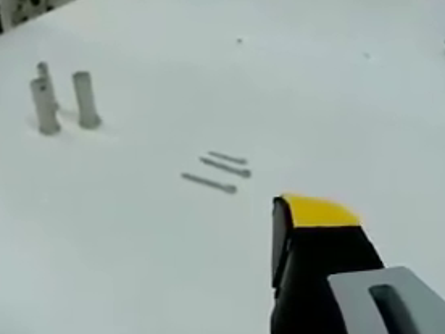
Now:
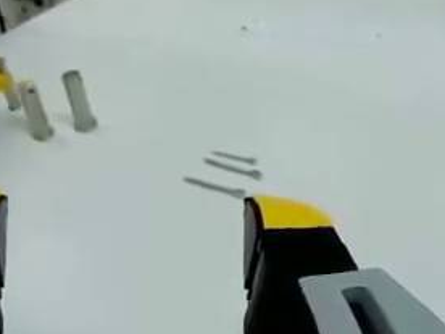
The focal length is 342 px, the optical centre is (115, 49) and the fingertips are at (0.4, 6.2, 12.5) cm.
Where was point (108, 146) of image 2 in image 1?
[112, 142]
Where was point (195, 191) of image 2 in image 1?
[192, 187]
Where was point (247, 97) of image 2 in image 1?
[240, 105]
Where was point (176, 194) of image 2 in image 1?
[175, 190]
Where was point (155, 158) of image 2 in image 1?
[156, 157]
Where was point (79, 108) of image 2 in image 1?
[86, 107]
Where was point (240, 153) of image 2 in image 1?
[233, 154]
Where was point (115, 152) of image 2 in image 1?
[118, 149]
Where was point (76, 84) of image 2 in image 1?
[84, 84]
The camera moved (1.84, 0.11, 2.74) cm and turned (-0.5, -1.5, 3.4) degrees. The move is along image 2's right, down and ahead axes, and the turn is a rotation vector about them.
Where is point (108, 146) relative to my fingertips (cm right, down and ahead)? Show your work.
Match in image 1: (112, 142)
Lens distortion: small
Without the rotation = (112, 142) rotated by (0.5, 1.5, -3.4) degrees = (126, 139)
Parallax in x = 126 - 108 = 18 px
Pixels from centre = 126 - 115 = 11 px
Depth = (focal length × move right - pixels from centre × move ahead) / parallax = (342 × 1.84 - 11 × 2.74) / 18 = (629.28 - 30.14) / 18 = 599.14 / 18 = 33.3 cm
Right of the camera ≈ -0.6 cm
Down from the camera ≈ 9.7 cm
Offset = (right, down, depth) - fingertips = (-0.6, 9.7, 33.3) - (0.4, 6.2, 12.5) = (-1.0, 3.5, 20.8) cm
Is that point where the fingertips would close? no
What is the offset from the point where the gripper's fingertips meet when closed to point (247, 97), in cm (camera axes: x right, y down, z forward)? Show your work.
Match in image 1: (240, 105)
Lens distortion: small
Without the rotation = (240, 105) rotated by (0.5, 1.5, -3.4) degrees = (253, 95)
Parallax in x = 253 - 247 = 6 px, too small to triangulate
Depth ≈ 35.4 cm
Right of the camera ≈ 14.5 cm
Down from the camera ≈ 5.3 cm
Offset = (right, down, depth) - fingertips = (14.5, 5.3, 35.4) - (0.4, 6.2, 12.5) = (14.1, -0.9, 22.9) cm
Is that point where the fingertips would close? no
